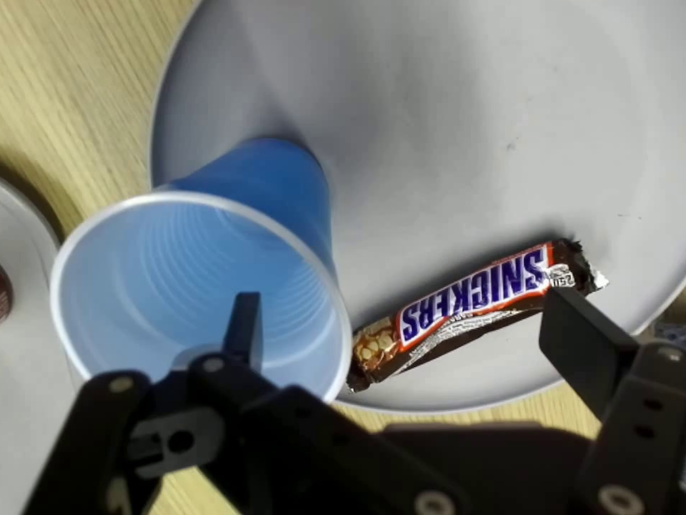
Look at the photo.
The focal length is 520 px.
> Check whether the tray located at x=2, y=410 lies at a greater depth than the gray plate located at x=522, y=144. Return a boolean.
true
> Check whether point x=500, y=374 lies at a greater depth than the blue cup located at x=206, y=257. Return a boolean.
true
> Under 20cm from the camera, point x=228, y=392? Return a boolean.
true
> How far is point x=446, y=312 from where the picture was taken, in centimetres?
~25.8cm
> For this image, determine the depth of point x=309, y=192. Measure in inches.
~7.7in
